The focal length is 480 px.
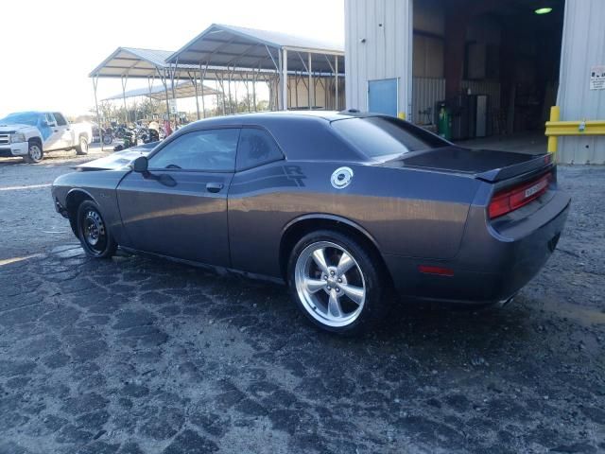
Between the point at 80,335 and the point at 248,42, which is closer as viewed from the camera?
the point at 80,335

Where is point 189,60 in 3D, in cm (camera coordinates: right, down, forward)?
(-477, -705, 2050)

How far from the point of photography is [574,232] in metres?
5.38

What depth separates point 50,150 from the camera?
62.7 ft

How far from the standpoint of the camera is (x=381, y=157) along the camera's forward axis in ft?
10.6

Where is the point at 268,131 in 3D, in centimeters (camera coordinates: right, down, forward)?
(-25, -70, 357)

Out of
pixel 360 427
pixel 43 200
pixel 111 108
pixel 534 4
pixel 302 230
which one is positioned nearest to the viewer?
pixel 360 427

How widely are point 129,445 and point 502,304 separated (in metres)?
2.13

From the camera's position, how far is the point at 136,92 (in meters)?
40.9

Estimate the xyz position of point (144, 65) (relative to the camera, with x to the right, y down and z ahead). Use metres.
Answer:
(-8.21, -8.36, 25.14)

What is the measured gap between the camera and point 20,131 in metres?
17.7

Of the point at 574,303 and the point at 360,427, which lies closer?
the point at 360,427

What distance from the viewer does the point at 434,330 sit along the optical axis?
3312 mm

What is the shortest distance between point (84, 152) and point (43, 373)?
2035cm

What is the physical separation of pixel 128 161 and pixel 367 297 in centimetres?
348

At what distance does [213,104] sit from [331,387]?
44.4m

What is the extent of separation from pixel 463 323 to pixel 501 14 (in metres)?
20.8

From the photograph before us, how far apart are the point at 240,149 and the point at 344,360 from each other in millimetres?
1746

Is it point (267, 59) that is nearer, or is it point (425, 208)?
point (425, 208)

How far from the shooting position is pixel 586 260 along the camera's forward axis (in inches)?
175

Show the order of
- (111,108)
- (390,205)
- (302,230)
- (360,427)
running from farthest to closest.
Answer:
(111,108)
(302,230)
(390,205)
(360,427)

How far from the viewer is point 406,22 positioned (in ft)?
39.4

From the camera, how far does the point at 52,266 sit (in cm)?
513
